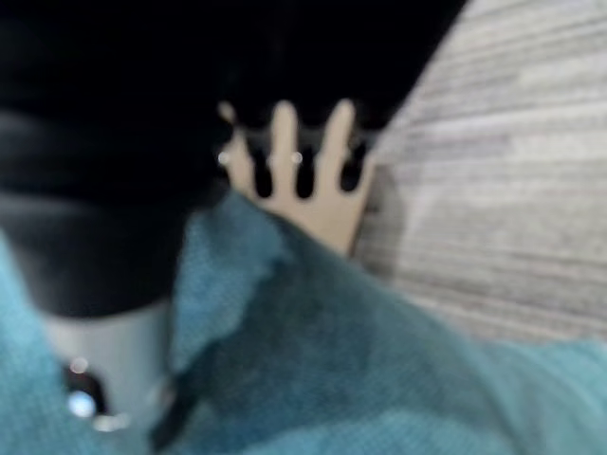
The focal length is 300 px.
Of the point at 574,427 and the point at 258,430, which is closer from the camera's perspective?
the point at 258,430

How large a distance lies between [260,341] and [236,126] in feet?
0.196

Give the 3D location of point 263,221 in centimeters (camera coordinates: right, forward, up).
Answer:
(-0.8, 9.8, 0.7)

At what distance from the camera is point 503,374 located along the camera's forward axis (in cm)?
11.0

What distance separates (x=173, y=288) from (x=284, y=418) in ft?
0.141

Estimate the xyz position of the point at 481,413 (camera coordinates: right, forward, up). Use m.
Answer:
(0.057, 0.089, -0.051)

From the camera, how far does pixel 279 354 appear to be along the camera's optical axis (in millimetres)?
81

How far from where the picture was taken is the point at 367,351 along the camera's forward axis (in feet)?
0.284

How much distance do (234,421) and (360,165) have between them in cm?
9.1

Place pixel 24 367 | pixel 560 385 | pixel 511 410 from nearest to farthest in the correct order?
pixel 24 367, pixel 511 410, pixel 560 385

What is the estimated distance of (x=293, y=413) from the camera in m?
0.075

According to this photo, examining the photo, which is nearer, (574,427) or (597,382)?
(574,427)

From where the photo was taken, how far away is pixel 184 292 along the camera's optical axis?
81 millimetres

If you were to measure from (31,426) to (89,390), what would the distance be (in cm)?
1.7

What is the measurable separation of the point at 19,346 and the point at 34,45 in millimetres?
65

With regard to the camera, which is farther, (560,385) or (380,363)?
(560,385)

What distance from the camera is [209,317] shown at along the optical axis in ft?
0.268

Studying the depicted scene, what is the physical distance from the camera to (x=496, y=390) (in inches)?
3.98

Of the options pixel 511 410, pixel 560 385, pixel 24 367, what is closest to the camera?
pixel 24 367

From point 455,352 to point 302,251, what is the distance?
0.207 feet

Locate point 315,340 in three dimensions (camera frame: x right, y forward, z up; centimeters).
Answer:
(0.7, 8.5, -2.8)

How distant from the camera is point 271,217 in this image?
10.1 centimetres

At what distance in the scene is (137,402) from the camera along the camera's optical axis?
6.4cm
